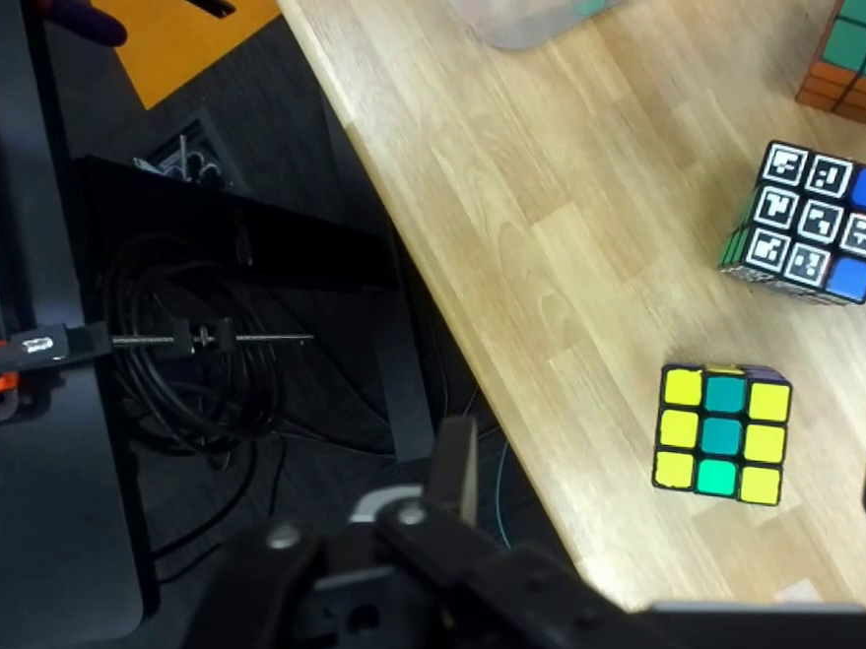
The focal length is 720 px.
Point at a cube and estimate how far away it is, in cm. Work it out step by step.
Position in the image: (723, 417)
Endpoints: (714, 495), (729, 366)
Size in the image = √((729 - 714)² + (495 - 366)²) = 130 px
Physical size ≈ 5.4 cm
Depth = focal length · physical size / size in the image = 720 · 5.4 / 130 = 29.9 cm
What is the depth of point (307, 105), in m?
1.167
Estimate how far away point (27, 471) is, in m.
0.417
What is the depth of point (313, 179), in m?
1.176
